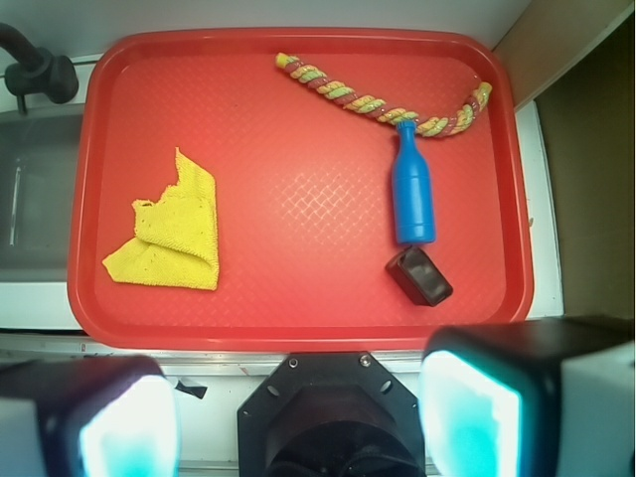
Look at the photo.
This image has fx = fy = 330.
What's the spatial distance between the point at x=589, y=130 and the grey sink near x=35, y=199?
52 centimetres
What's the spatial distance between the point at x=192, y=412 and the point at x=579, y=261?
38 centimetres
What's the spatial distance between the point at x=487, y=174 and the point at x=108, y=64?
38 centimetres
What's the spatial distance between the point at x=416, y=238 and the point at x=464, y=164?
10 centimetres
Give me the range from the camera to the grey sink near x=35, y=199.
29 centimetres
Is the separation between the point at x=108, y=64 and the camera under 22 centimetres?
No
